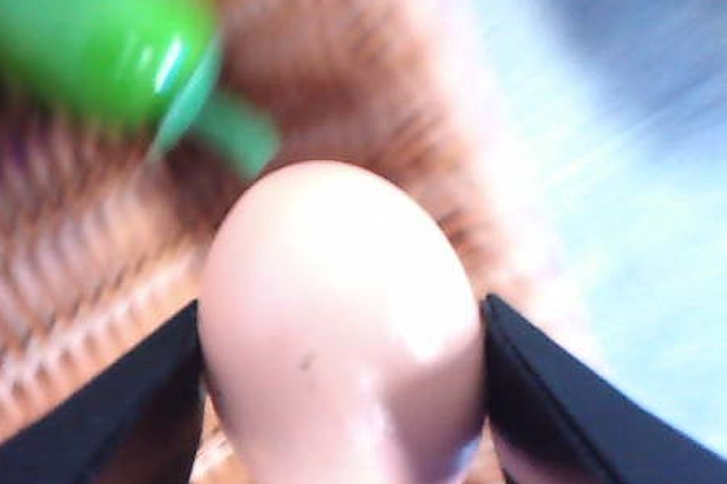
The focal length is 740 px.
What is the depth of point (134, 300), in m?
0.169
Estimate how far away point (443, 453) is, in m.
0.107
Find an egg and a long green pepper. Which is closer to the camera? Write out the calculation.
Egg: at (340, 319), depth ~ 10.3 cm
Long green pepper: at (61, 4), depth ~ 12.8 cm
Compare the depths: 10.3 < 12.8
Closer to the camera: egg
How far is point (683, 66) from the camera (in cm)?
24.7
